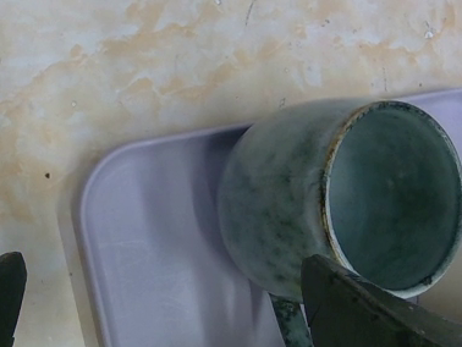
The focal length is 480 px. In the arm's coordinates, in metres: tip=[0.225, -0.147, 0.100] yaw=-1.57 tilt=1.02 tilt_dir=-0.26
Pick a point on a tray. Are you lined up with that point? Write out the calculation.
Tray: at (187, 326)
Going straight down, the gripper lands at: (98, 262)
Error right in the image: about 0.047 m
Error up in the image: about -0.033 m
Image right, in the arm's axes = (cos(yaw), sin(yaw)) = (cos(-1.57), sin(-1.57)) = (0.001, -1.000)
Image up, in the arm's axes = (-sin(yaw), cos(yaw)) = (1.000, 0.001)
Move = error right * image right + error up * image up = 0.047 * (0.001, -1.000) + (-0.033) * (1.000, 0.001) = (-0.033, -0.047) m
Target = tip + move = (0.225, -0.147) + (-0.033, -0.047) = (0.192, -0.194) m
Distance to move = sqrt((-0.033)^2 + (-0.047)^2) = 0.057 m
Lined up (within 0.02 m)? 0.057 >= 0.02, so no
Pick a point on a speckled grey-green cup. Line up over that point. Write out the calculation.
Speckled grey-green cup: at (353, 181)
Going straight down, the gripper lands at: (98, 262)
Error right in the image: about 0.128 m
Error up in the image: about 0.041 m
Image right, in the arm's axes = (cos(yaw), sin(yaw)) = (cos(-1.57), sin(-1.57)) = (0.001, -1.000)
Image up, in the arm's axes = (-sin(yaw), cos(yaw)) = (1.000, 0.001)
Move = error right * image right + error up * image up = 0.128 * (0.001, -1.000) + 0.041 * (1.000, 0.001) = (0.041, -0.128) m
Target = tip + move = (0.225, -0.147) + (0.041, -0.128) = (0.266, -0.275) m
Distance to move = sqrt(0.041^2 + (-0.128)^2) = 0.134 m
Lined up to begin with (within 0.02 m)? 0.134 >= 0.02, so no
